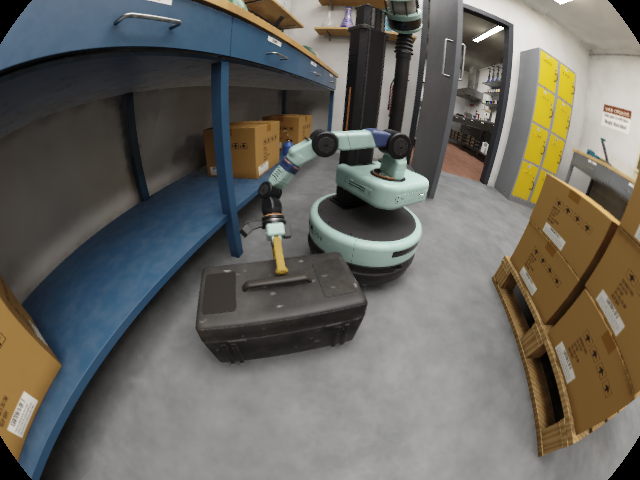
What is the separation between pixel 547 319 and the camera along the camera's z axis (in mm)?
427

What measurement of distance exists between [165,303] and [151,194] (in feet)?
2.072

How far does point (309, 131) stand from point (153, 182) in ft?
4.299

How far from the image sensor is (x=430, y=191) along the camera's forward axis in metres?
1.479

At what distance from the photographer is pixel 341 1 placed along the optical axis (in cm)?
136.9

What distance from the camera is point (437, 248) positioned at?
3.293 feet

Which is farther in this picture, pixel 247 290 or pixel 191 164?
pixel 191 164

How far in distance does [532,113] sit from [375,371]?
266.6 cm

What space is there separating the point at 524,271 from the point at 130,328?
1.419m

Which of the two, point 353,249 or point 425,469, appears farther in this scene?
point 353,249

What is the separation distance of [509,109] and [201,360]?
327.2 cm

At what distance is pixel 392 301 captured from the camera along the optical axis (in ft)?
2.382

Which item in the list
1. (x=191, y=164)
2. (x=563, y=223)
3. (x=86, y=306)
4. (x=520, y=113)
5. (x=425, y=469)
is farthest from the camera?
(x=520, y=113)

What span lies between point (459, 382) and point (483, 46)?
5662mm

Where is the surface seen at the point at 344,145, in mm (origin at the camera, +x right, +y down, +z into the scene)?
(66, -254, 570)

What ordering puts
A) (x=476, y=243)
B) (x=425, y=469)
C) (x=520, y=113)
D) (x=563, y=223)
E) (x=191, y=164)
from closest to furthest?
(x=425, y=469) → (x=563, y=223) → (x=476, y=243) → (x=191, y=164) → (x=520, y=113)

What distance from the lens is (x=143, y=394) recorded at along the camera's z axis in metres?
0.365

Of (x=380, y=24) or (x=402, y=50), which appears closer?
(x=380, y=24)

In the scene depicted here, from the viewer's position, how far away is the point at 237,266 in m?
0.564

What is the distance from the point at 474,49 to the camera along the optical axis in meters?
2.862

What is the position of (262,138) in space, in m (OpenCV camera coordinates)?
(-0.283, -0.499, 1.011)

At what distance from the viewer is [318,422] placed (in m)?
0.400

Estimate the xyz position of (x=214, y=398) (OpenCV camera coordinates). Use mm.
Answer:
(-258, 388, 416)
